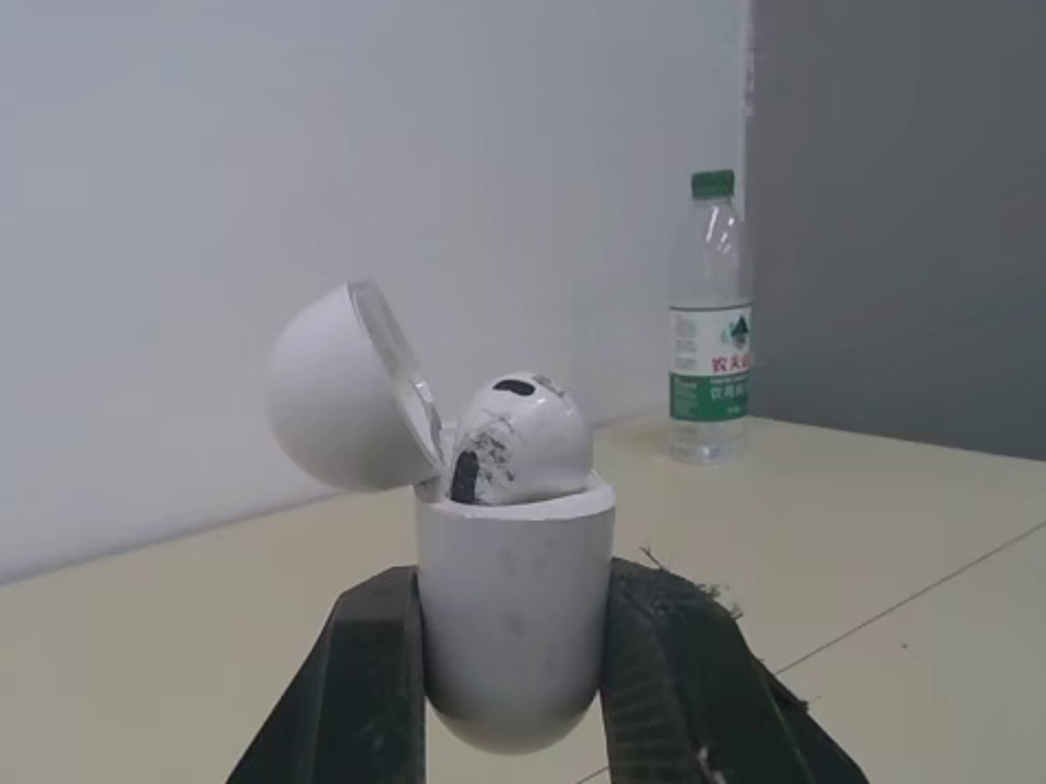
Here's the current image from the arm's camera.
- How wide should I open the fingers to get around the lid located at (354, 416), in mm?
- 15 millimeters
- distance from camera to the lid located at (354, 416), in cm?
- It's roughly 8 centimeters from the lens.
